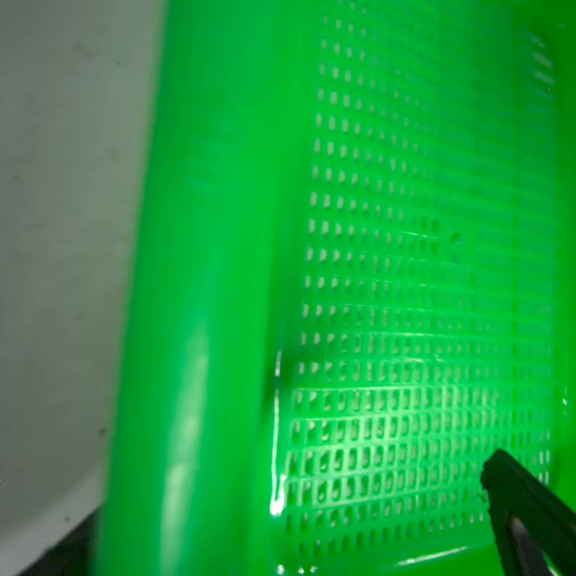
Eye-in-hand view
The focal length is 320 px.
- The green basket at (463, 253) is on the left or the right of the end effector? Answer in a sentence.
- To center on the green basket at (463, 253), the arm must translate right.
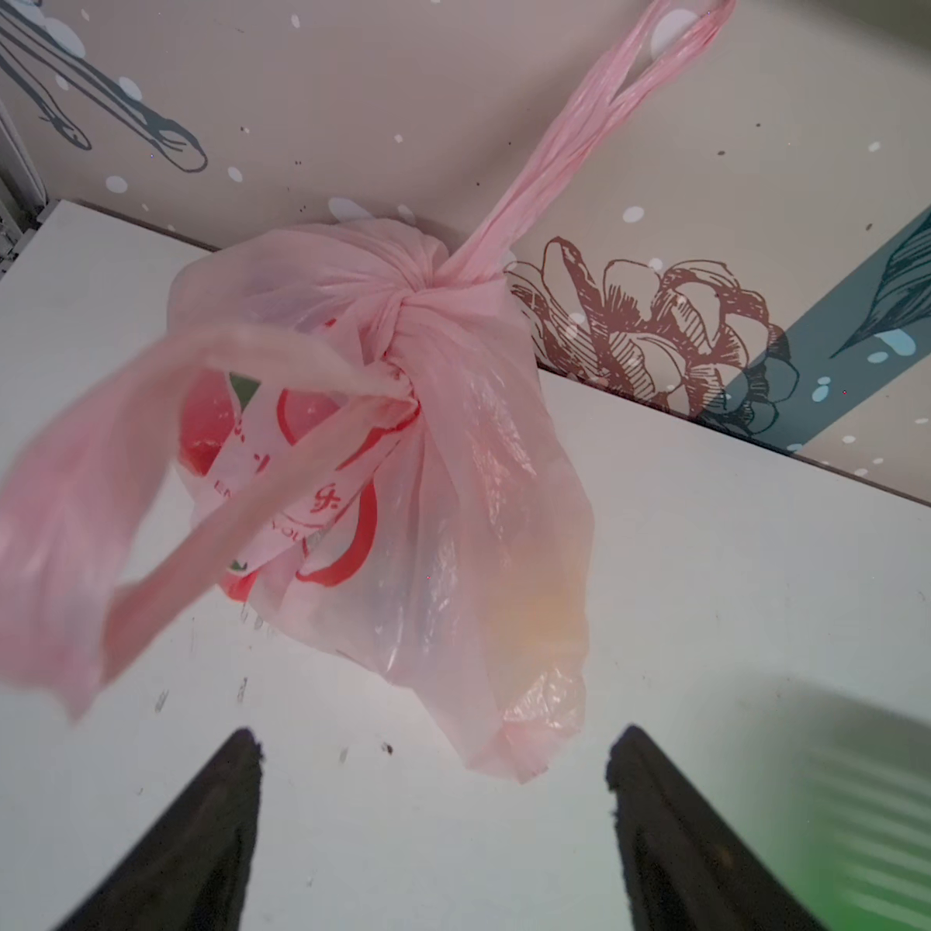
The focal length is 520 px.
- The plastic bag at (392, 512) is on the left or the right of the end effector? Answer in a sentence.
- To center on the plastic bag at (392, 512), the arm must translate left.
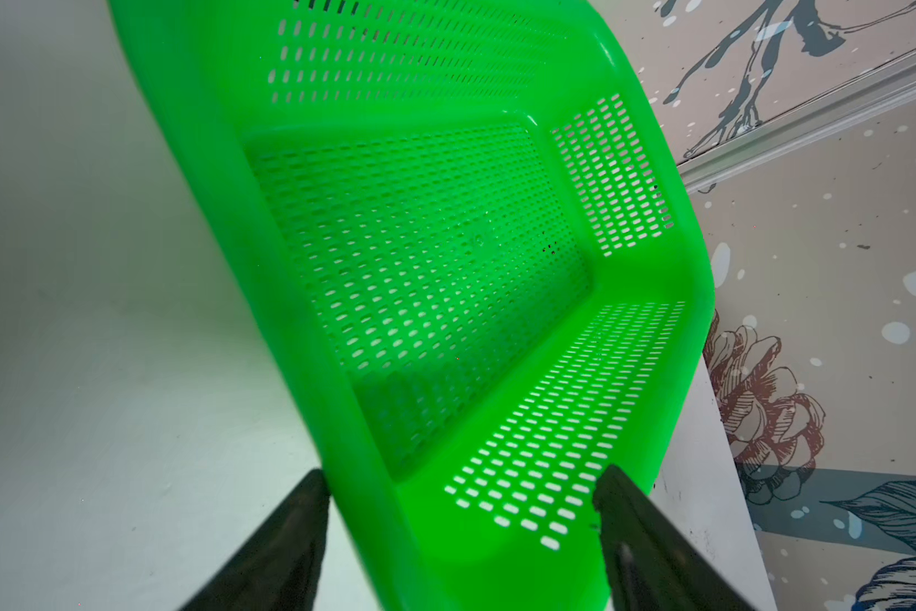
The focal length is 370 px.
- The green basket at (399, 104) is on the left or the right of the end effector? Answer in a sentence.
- To center on the green basket at (399, 104), the arm must translate left.
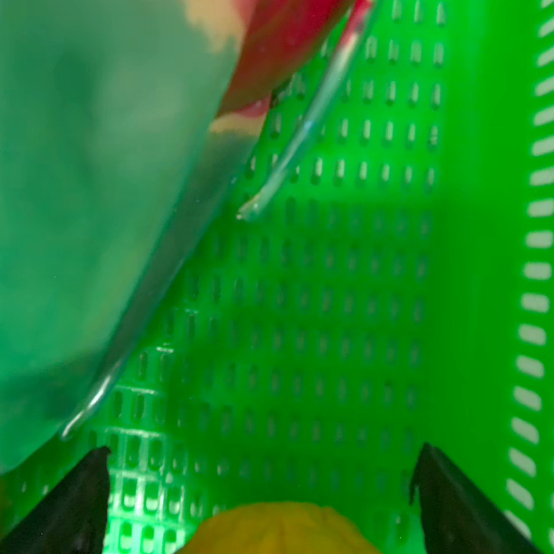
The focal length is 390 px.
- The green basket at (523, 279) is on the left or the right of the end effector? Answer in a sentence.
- To center on the green basket at (523, 279), the arm must translate right.
